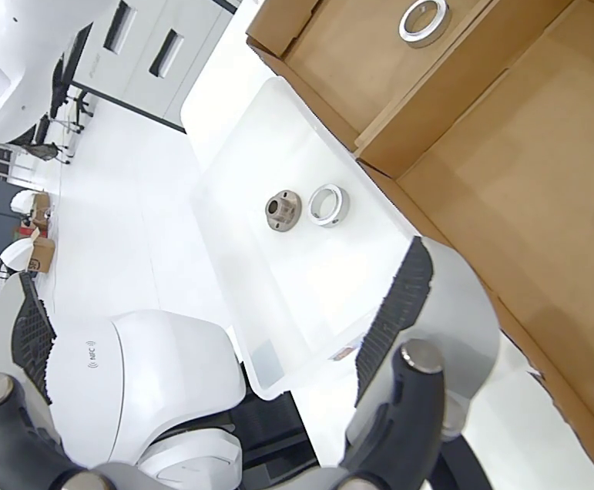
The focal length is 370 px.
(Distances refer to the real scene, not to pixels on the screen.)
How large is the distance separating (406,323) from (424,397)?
0.02 m

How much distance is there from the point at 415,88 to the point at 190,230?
193.0 cm

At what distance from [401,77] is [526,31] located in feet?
0.41

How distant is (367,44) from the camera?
0.46 meters

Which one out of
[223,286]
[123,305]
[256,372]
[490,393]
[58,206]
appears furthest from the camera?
[58,206]

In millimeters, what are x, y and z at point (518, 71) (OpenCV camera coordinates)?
(187, -148, 340)

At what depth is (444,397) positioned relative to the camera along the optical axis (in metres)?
0.08

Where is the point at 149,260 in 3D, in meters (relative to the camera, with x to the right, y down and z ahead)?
(-1.038, 0.107, 2.427)

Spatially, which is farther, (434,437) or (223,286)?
(223,286)

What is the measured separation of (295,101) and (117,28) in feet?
2.22

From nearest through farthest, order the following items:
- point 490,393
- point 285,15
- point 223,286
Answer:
point 490,393 → point 223,286 → point 285,15

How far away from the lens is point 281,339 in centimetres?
42.4

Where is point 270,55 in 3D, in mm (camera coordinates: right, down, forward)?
(-43, -279, 544)

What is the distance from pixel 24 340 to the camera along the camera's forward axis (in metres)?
0.09

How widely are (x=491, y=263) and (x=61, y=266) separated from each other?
4.72m

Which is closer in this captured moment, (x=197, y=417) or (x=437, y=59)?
(x=437, y=59)

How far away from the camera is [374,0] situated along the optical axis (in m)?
0.47

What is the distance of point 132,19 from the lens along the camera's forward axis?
812 mm

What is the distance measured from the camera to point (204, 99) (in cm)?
76.1

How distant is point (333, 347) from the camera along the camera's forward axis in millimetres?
320

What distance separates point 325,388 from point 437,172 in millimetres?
247

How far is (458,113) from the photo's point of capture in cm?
36.4

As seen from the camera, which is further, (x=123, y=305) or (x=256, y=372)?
(x=123, y=305)
